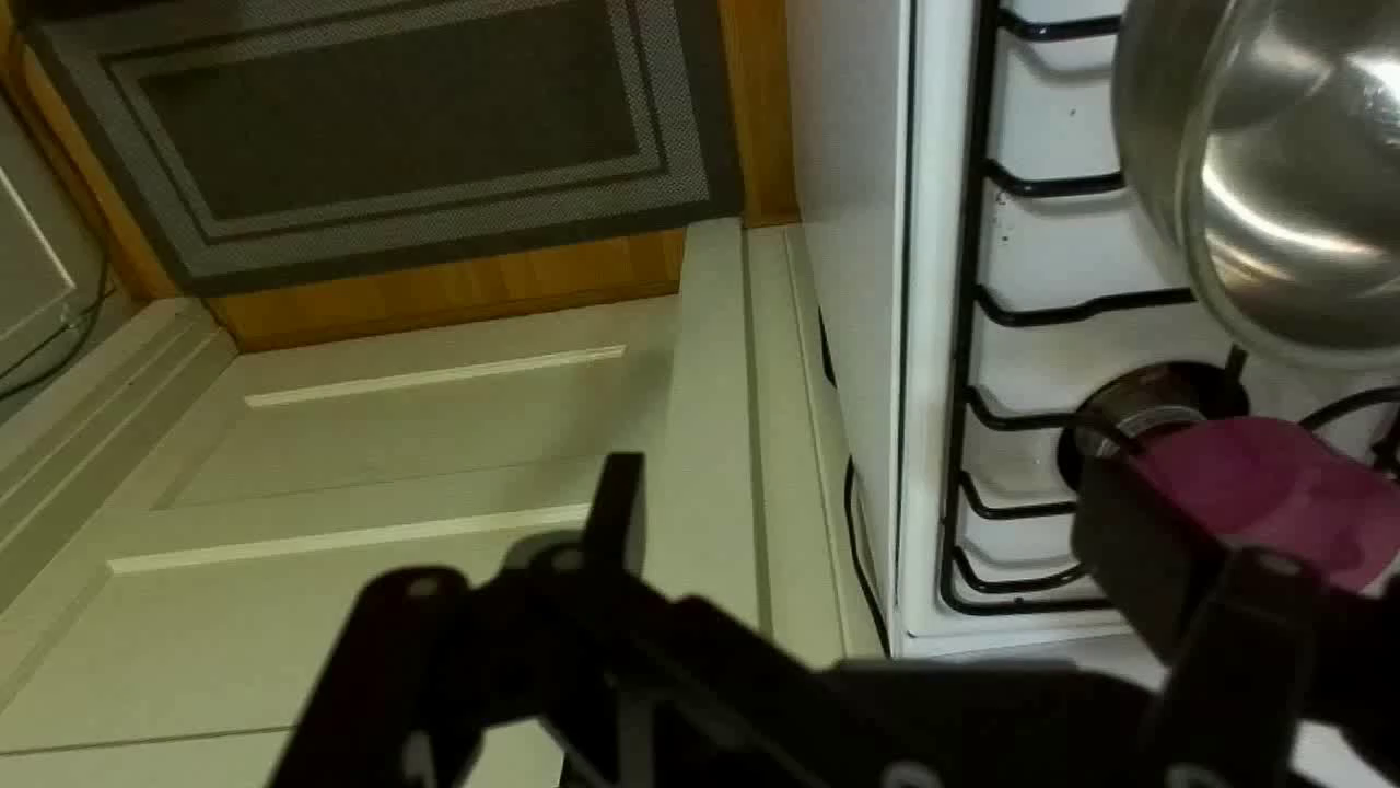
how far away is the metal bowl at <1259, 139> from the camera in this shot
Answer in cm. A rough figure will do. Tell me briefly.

32 cm from the camera.

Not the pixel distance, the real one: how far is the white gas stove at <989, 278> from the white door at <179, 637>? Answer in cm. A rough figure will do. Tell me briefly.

roughly 98 cm

